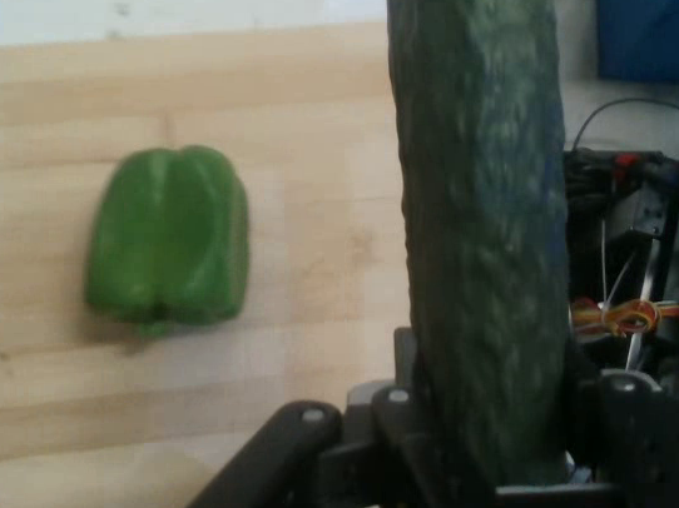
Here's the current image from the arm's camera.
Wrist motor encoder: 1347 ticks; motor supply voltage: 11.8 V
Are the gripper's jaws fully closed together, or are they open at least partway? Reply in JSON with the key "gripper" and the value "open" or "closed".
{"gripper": "open"}
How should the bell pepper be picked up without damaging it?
Grip it gently around its sides, using only enough force to lift it so the hollow walls don't get crushed.
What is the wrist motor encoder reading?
The wrist motor encoder reads 1347 ticks.
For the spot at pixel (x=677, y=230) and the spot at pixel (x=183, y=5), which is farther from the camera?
spot at pixel (x=677, y=230)
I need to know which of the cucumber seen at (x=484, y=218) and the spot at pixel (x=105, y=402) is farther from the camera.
spot at pixel (x=105, y=402)
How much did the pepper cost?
I can't tell what the pepper cost from a photo.
